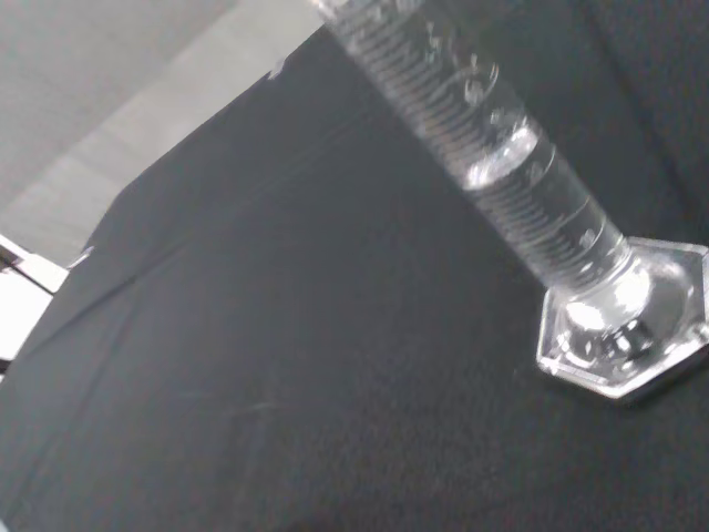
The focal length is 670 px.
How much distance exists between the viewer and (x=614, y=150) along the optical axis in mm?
287

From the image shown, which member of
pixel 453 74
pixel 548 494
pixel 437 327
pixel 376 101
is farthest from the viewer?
pixel 376 101

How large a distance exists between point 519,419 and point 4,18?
1355mm

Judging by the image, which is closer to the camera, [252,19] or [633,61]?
[633,61]

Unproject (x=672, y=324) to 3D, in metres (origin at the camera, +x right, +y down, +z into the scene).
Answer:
(0.095, 0.017, 0.205)

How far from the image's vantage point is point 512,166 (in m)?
0.181

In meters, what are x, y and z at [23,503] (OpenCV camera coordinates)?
(-0.227, 0.162, 0.465)

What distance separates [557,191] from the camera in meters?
0.187

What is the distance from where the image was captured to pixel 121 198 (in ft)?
3.070

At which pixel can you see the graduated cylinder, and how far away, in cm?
(521,187), 18.4 cm

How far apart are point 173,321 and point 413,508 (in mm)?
313

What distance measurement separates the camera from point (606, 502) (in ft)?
0.613

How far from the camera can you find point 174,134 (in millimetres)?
1458

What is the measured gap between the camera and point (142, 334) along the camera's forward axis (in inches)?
20.73

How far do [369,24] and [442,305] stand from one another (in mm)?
158

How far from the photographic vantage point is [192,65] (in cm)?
141.8

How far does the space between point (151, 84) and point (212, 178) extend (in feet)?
2.729

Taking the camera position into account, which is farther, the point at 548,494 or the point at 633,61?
the point at 633,61
